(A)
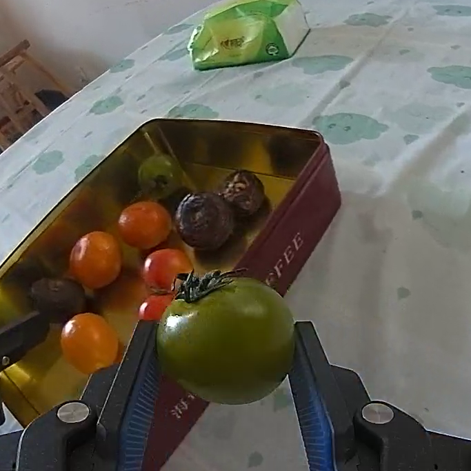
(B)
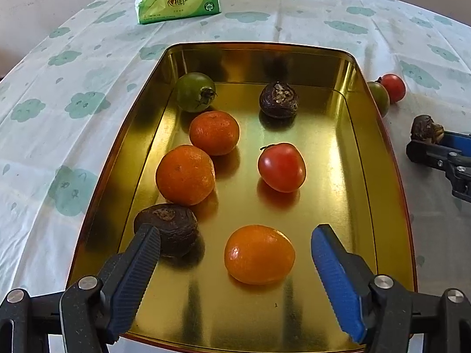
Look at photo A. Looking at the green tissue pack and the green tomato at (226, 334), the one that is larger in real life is the green tissue pack.
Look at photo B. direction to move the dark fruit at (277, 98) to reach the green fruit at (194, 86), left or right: left
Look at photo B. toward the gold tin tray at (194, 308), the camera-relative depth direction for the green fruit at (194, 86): closer
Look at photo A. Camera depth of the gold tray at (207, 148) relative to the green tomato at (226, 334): farther.
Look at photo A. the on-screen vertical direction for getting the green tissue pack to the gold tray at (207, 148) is down
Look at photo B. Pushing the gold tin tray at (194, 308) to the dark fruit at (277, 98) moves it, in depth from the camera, farther
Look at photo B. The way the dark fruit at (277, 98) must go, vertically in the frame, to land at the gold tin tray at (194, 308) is down.
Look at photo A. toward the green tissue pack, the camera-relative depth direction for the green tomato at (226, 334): farther
